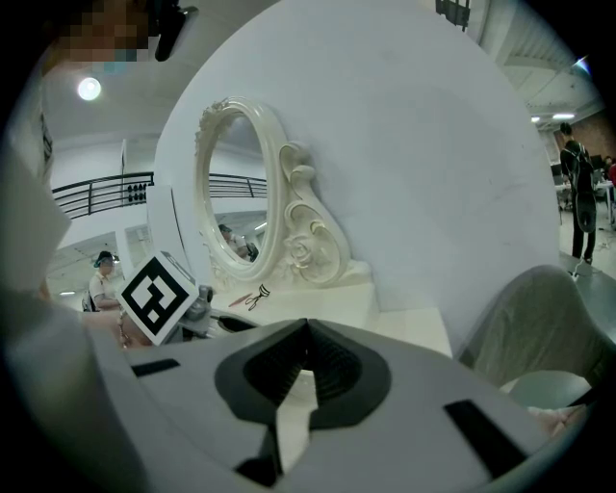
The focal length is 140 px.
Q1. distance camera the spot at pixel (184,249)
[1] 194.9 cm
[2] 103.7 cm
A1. [2] 103.7 cm

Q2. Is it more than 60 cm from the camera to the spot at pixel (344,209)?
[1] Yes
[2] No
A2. [2] No

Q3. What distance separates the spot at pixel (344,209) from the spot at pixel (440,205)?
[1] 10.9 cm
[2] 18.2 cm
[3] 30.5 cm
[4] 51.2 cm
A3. [2] 18.2 cm

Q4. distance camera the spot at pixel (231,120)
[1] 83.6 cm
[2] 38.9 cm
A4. [2] 38.9 cm

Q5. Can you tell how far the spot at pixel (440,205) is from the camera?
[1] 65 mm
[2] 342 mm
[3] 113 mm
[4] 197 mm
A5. [4] 197 mm

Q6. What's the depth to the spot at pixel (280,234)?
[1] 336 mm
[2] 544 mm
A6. [1] 336 mm

